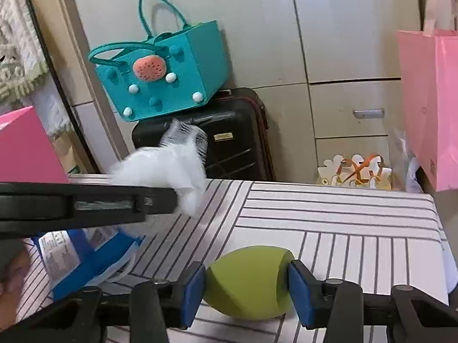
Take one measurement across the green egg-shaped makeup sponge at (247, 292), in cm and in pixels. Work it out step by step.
True size: about 3.4 cm
Opposite edges: (246, 319), (250, 246)
Apparent size = sqrt((250 - 246)^2 + (319 - 246)^2) = 73 px
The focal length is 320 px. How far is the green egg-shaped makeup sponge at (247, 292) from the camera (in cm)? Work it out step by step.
Distance from the camera = focal length * true size / apparent size = 320 * 3.4 / 73 = 14.9 cm
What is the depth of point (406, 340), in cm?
5.8
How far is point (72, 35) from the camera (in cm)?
101.8
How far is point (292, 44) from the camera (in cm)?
81.9
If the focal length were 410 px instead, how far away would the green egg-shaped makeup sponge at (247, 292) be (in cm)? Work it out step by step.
Distance from the camera = focal length * true size / apparent size = 410 * 3.4 / 73 = 19.1 cm
